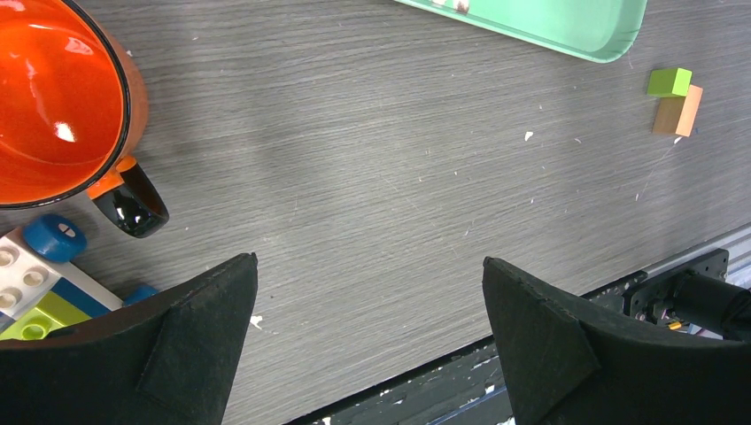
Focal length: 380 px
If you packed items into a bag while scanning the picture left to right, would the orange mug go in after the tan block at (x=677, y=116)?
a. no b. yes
a. no
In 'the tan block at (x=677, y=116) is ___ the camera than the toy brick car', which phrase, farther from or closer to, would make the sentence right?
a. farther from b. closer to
a. farther from
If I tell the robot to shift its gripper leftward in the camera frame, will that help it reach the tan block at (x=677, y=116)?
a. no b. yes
a. no
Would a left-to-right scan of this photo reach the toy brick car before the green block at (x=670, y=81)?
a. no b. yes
b. yes
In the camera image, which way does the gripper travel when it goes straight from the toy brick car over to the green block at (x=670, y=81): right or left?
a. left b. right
b. right
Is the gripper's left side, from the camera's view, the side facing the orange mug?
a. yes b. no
a. yes
